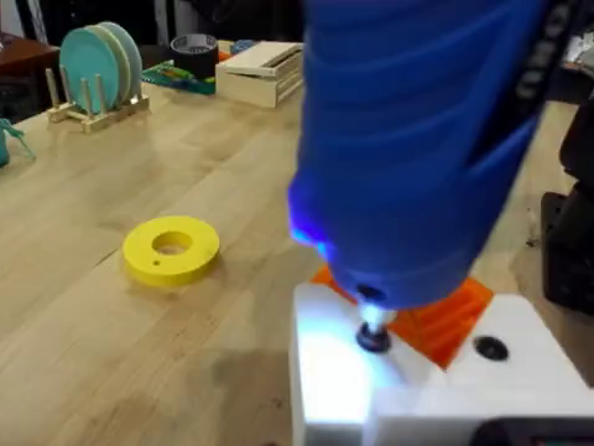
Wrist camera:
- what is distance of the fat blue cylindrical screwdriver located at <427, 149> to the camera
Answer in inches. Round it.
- Close to 4 inches.
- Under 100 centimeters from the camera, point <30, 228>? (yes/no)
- yes
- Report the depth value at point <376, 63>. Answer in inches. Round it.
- It's 4 inches away.
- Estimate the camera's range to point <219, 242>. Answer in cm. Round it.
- About 45 centimeters from the camera.
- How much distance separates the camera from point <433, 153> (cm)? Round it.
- Somewhere near 10 centimeters.
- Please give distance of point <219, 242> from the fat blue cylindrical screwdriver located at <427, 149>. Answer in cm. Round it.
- approx 37 centimeters
